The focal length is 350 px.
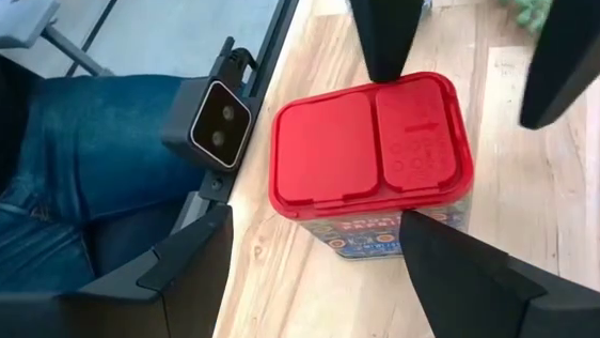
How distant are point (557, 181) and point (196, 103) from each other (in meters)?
0.184

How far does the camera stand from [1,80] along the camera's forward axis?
0.519 meters

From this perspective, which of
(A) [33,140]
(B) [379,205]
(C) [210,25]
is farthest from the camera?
(C) [210,25]

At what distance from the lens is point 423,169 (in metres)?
0.104

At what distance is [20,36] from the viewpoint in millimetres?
526

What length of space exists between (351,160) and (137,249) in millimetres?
580

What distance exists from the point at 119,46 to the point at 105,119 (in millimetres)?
1505

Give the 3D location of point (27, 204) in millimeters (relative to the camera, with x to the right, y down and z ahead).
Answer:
(-415, 54, 507)

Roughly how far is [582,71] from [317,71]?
0.183m

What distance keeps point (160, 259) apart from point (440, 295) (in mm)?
66

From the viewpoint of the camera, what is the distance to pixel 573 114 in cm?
17.1

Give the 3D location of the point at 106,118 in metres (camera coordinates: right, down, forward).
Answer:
(-0.296, -0.078, 0.515)

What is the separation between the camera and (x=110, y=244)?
58.1 centimetres

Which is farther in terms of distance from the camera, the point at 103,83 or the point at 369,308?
the point at 103,83

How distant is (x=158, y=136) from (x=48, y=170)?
0.188m

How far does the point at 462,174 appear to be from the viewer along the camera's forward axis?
10.2cm

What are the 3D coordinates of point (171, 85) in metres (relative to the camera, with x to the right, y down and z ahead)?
(-0.200, -0.130, 0.528)

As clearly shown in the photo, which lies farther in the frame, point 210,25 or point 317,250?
point 210,25

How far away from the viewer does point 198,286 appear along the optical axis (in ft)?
0.239

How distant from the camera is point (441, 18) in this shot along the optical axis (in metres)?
0.222

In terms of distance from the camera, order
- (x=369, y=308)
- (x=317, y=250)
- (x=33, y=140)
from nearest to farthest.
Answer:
1. (x=369, y=308)
2. (x=317, y=250)
3. (x=33, y=140)

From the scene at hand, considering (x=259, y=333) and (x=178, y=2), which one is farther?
(x=178, y=2)

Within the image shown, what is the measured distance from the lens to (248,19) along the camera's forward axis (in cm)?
144.1
